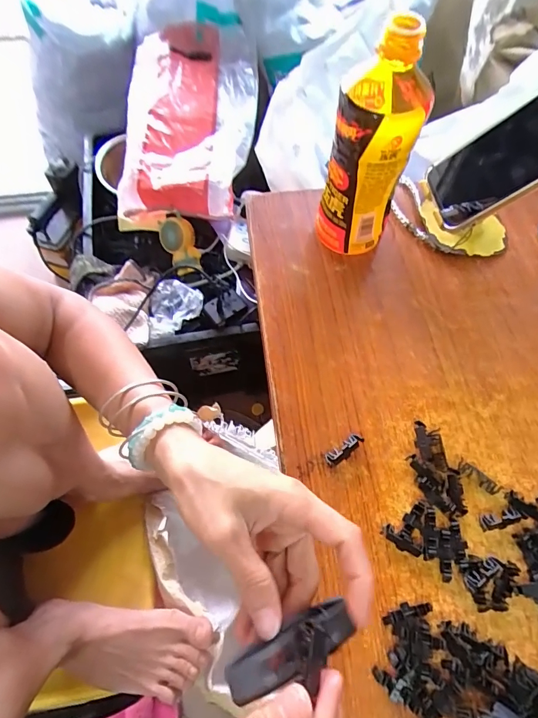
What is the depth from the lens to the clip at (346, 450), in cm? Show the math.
Opposite edges: (326, 464), (362, 436)
Physical span across the line of sight ~ 3.7 cm
Apparent span = sqrt((362 - 326)**2 + (464 - 436)**2) = 46 px
Focal length ~ 410 px
Depth = focal length * physical span / apparent span = 410 * 3.7 / 46 = 33.0 cm
